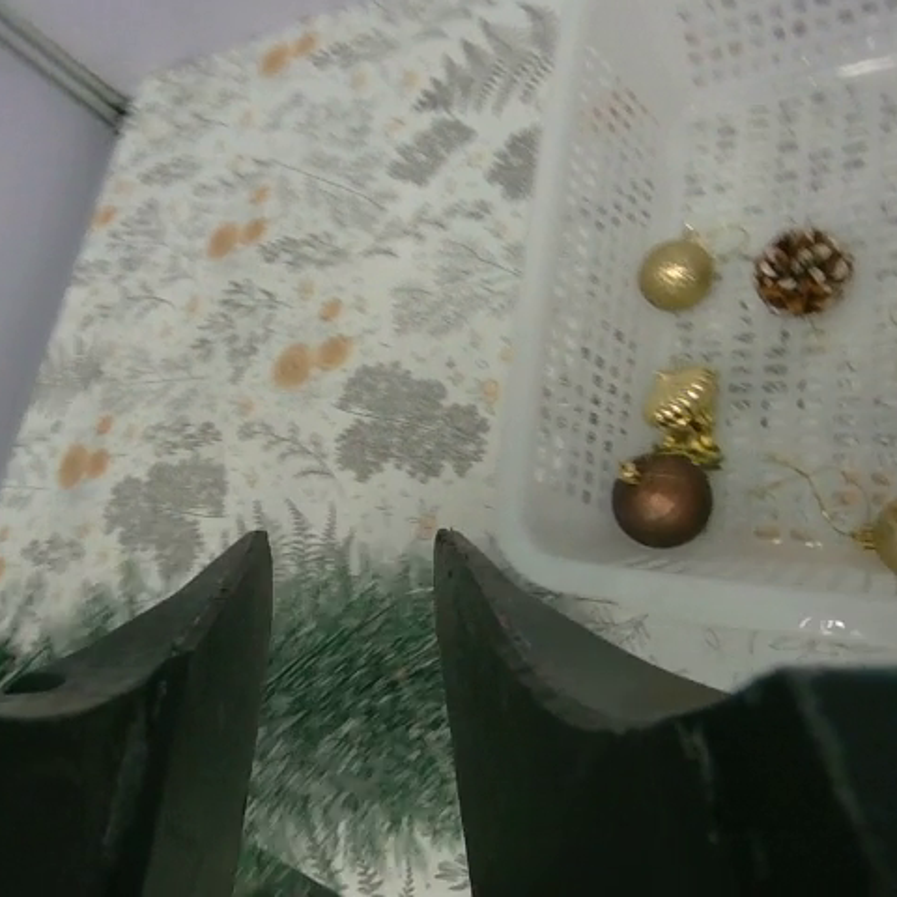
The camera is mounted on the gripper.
Distance from the claw tips to the gold ball seen at x=679, y=266 is estimated at 319 millimeters.
The basket seen at x=767, y=116 sits 423 millimeters from the gripper's fingertips.
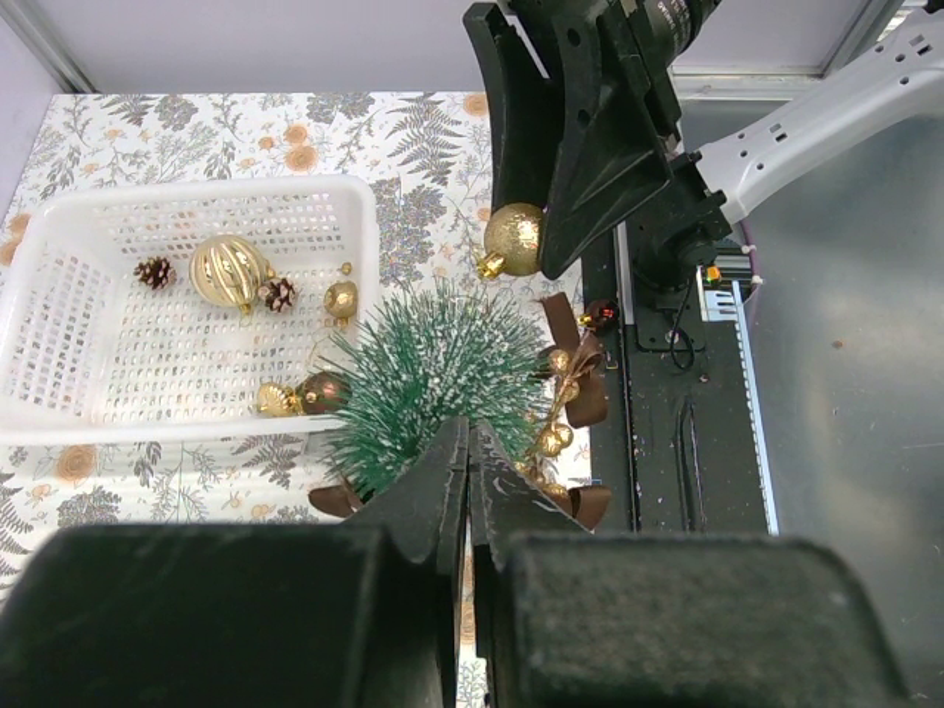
Distance from the claw tips to the gold ball seen at x=512, y=232 is estimated at 163 millimeters.
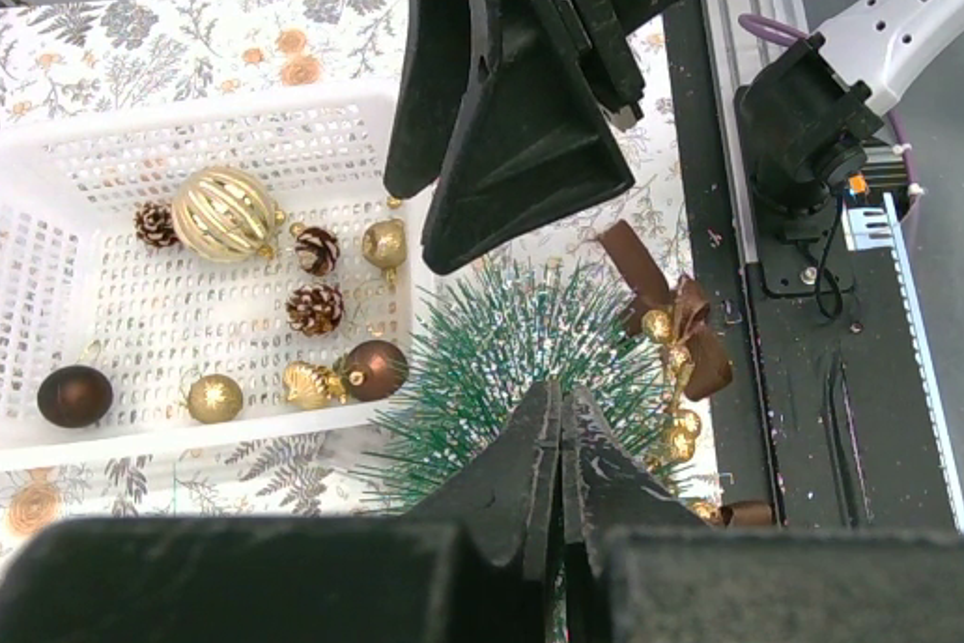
Distance from the claw tips to the brown bow seen at x=623, y=243 is estimated at 263 millimeters.
